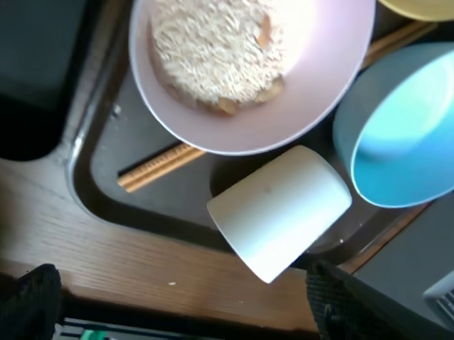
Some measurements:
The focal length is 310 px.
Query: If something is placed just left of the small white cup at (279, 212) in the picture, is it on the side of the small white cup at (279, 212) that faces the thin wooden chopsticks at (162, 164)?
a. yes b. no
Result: a.
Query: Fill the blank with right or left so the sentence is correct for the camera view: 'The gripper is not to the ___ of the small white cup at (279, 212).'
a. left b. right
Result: b.
